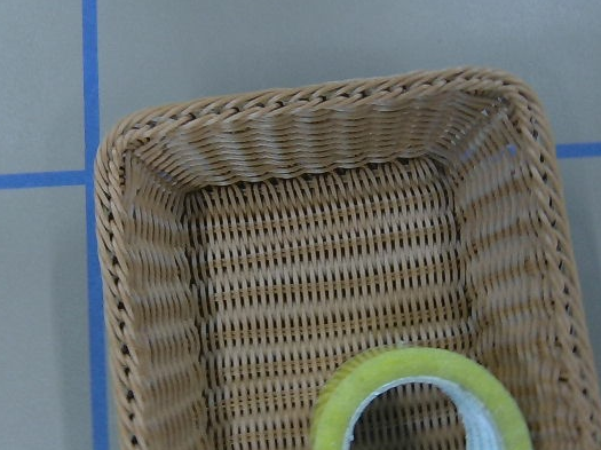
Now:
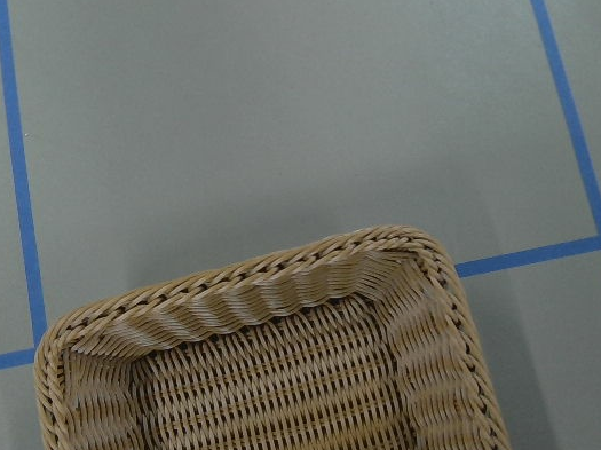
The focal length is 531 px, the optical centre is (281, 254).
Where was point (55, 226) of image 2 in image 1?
[120, 50]
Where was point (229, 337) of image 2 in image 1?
[290, 182]
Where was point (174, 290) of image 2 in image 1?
[248, 103]
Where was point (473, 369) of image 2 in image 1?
[553, 224]
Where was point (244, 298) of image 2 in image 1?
[316, 130]
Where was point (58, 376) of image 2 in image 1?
[120, 176]
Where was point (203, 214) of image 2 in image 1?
[275, 58]
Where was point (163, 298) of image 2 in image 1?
[235, 110]
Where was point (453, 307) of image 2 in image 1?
[541, 159]
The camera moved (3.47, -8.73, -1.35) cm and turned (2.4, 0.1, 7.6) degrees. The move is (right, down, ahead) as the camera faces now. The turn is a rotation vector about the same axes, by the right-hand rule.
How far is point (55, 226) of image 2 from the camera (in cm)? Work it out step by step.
In image 1: (120, 50)
Lens distortion: small
Without the rotation = (120, 50) rotated by (-2.4, -0.1, -7.6) degrees = (98, 98)
Disparity in y = 98 − 226 = -128 px
Pixels from centre = 98 − 254 = -156 px
Depth = (focal length × move down − pixels from centre × move ahead) / disparity = (531 × (-8.73) − (-156) × (-1.35)) / (-128) = (-4635.63 − 210.6) / (-128) = -4846.23 / (-128) = 37.9 cm
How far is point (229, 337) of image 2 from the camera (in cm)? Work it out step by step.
In image 1: (290, 182)
Lens distortion: small
Without the rotation = (290, 182) rotated by (-2.4, -0.1, -7.6) degrees = (281, 204)
Disparity in y = 204 − 337 = -133 px
Pixels from centre = 204 − 254 = -50 px
Depth = (focal length × move down − pixels from centre × move ahead) / disparity = (531 × (-8.73) − (-50) × (-1.35)) / (-133) = (-4635.63 − 67.5) / (-133) = -4703.13 / (-133) = 35.4 cm
